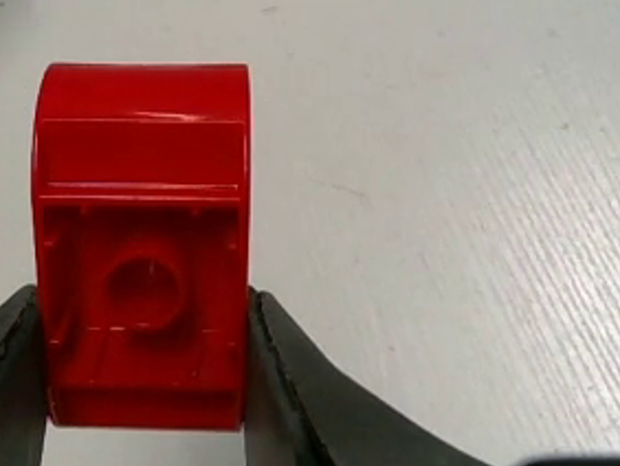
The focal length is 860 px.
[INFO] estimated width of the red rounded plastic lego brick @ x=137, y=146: 0.03 meters.
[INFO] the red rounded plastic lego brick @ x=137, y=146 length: 0.06 meters.
